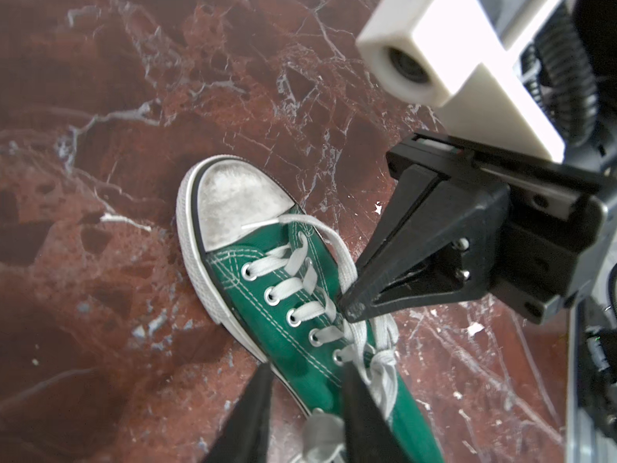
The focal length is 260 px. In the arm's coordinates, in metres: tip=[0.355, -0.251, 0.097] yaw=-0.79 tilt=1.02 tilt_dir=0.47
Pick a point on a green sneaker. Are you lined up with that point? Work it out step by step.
Green sneaker: pixel (267, 276)
Where the gripper would land, going straight down: (242, 379)
Error right in the picture ≈ -0.001 m
Error up in the picture ≈ 0.049 m
Picture right, in the arm's axes = (cos(yaw), sin(yaw)) = (cos(-0.79), sin(-0.79)) = (0.704, -0.710)
Picture up, in the arm's axes = (-sin(yaw), cos(yaw)) = (0.710, 0.704)
Move = error right × picture right + error up × picture up = -0.001 × (0.704, -0.710) + 0.049 × (0.710, 0.704) = (0.034, 0.035) m
New position = tip + move = (0.355, -0.251) + (0.034, 0.035) = (0.389, -0.216) m
Distance to move = √(0.034² + 0.035²) = 0.049 m
Lined up (within 0.02 m)? 0.049 ≥ 0.02, so no
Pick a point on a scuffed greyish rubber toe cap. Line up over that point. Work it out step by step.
Scuffed greyish rubber toe cap: pixel (238, 197)
Where the gripper would land, going straight down: (242, 379)
Error right in the picture ≈ -0.022 m
Error up in the picture ≈ 0.093 m
Picture right, in the arm's axes = (cos(yaw), sin(yaw)) = (cos(-0.79), sin(-0.79)) = (0.704, -0.710)
Picture up, in the arm's axes = (-sin(yaw), cos(yaw)) = (0.710, 0.704)
Move = error right × picture right + error up × picture up = -0.022 × (0.704, -0.710) + 0.093 × (0.710, 0.704) = (0.051, 0.081) m
New position = tip + move = (0.355, -0.251) + (0.051, 0.081) = (0.406, -0.170) m
Distance to move = √(0.051² + 0.081²) = 0.096 m
Lined up already (within 0.02 m)? 0.096 ≥ 0.02, so no
